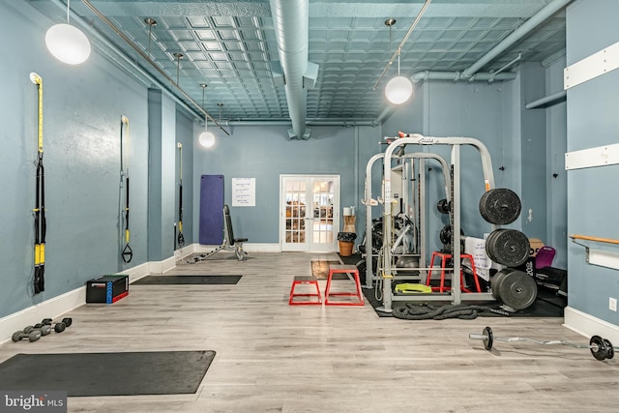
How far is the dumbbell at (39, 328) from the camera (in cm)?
306.8
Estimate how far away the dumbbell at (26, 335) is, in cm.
294.5
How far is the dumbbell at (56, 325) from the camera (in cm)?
321.7
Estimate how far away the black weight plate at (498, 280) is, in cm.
370.5
